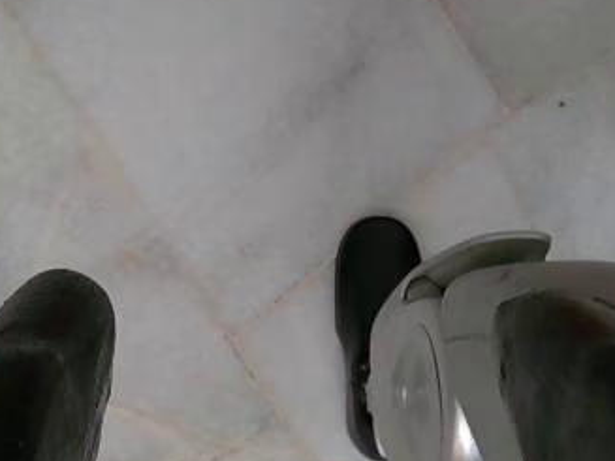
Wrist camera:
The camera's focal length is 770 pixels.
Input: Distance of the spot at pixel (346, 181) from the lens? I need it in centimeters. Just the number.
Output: 61.9
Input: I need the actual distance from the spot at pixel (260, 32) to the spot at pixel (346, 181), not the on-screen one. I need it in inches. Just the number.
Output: 5.4
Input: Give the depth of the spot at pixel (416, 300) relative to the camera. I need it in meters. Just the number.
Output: 0.336
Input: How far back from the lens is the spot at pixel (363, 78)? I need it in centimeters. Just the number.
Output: 62.0
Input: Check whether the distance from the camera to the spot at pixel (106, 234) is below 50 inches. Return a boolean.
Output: True
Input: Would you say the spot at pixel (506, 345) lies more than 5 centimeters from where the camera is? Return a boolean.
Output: True
